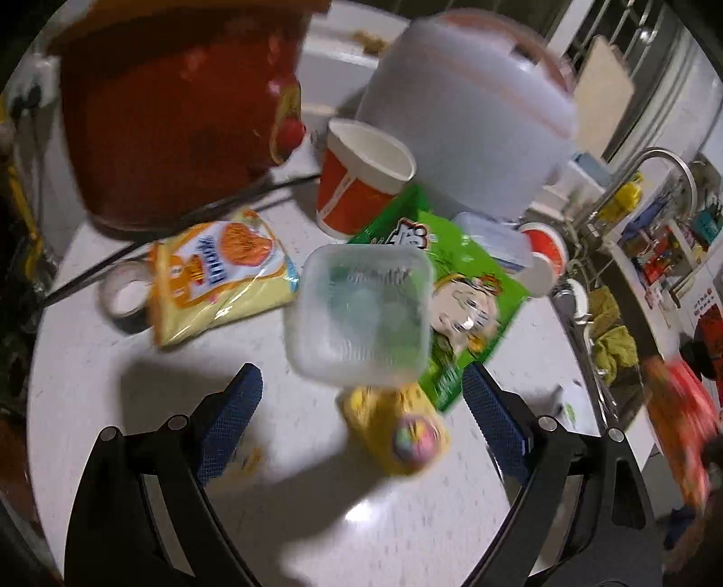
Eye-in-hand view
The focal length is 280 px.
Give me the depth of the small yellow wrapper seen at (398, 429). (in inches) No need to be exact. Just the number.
5

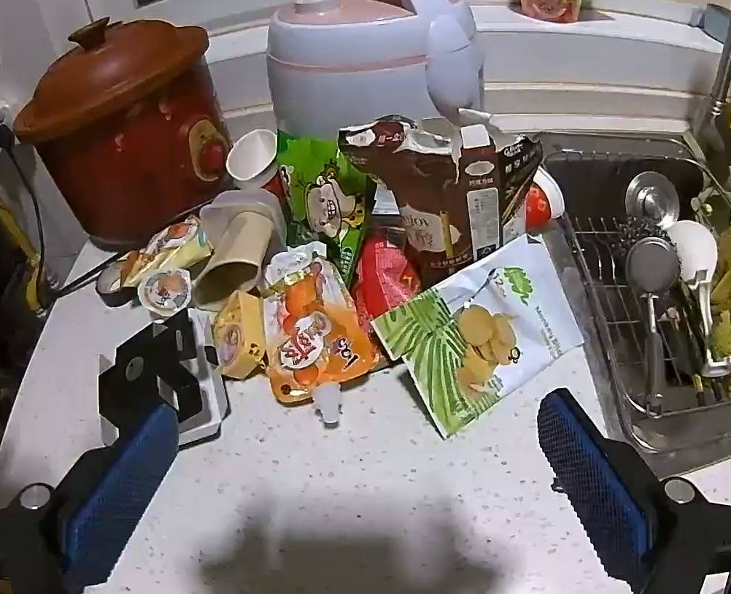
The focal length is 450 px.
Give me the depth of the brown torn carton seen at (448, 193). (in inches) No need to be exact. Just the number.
11

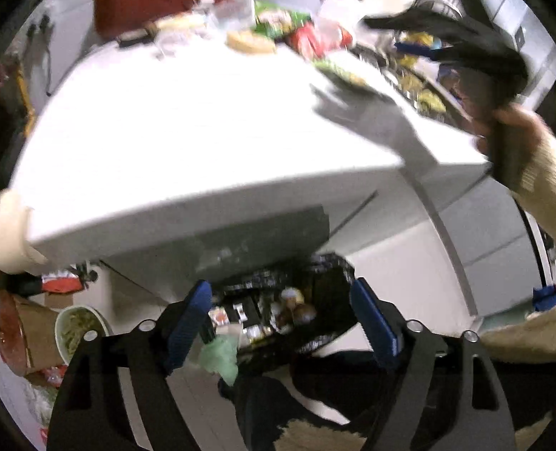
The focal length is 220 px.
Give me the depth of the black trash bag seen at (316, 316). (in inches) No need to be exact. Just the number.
27

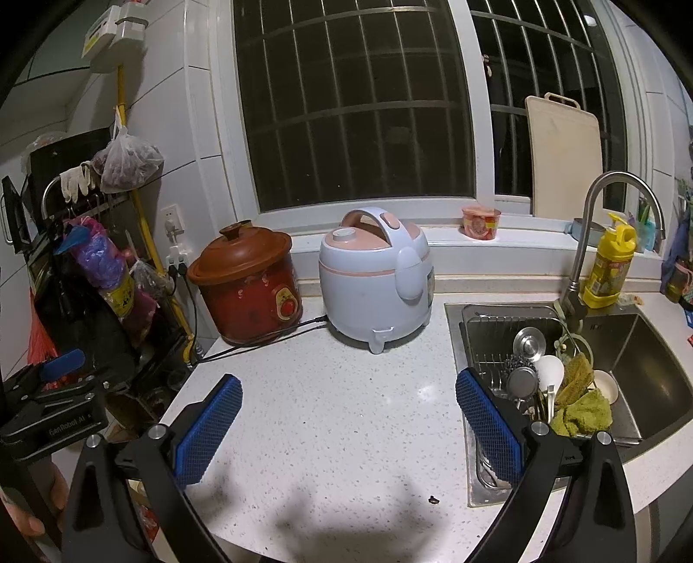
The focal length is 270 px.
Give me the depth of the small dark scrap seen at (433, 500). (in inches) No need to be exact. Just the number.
9

